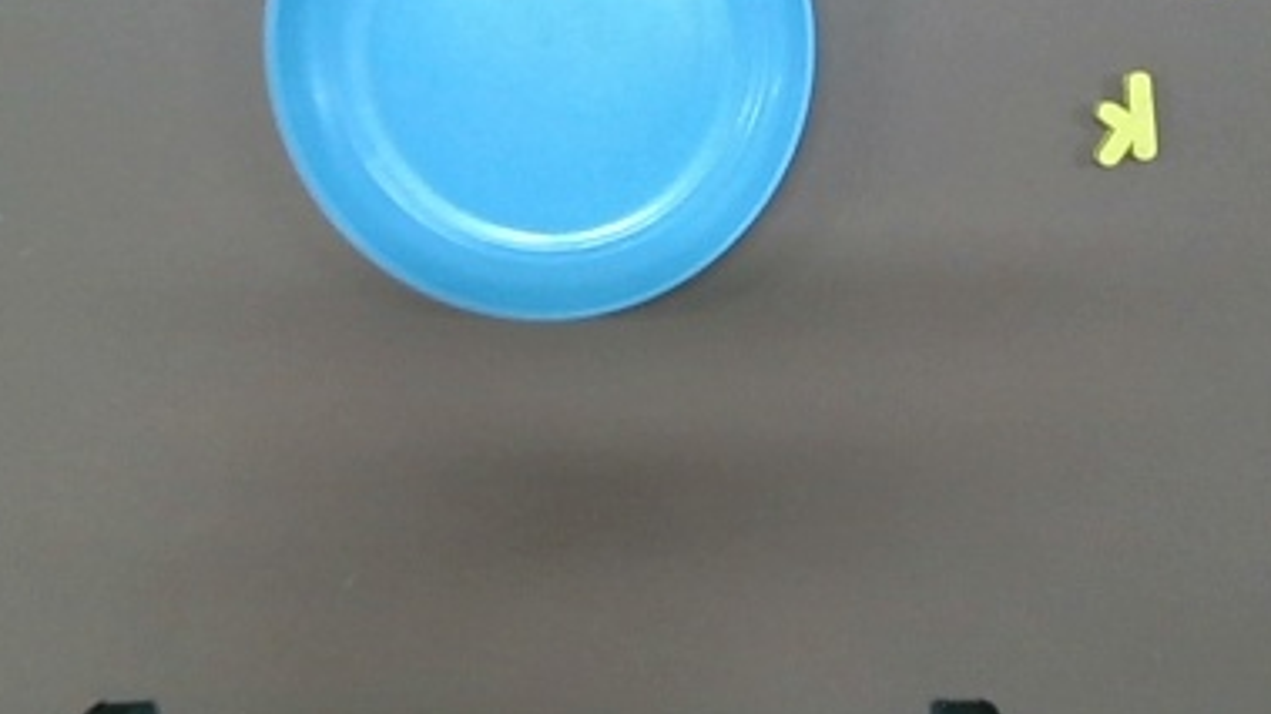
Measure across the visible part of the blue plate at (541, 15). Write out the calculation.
Real size: about 19.7 cm
Edge pixels: (266, 43), (813, 43)
Size in pixels = 813 - 266 = 547 px
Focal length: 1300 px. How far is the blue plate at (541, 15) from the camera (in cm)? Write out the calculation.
Distance from the camera = focal length * real size / size in pixels = 1300 * 19.7 / 547 = 46.8 cm
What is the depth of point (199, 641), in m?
0.544
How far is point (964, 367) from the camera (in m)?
0.511
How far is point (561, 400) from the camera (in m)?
0.519
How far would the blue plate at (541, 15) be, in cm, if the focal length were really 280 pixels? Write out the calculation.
Distance from the camera = focal length * real size / size in pixels = 280 * 19.7 / 547 = 10.1 cm
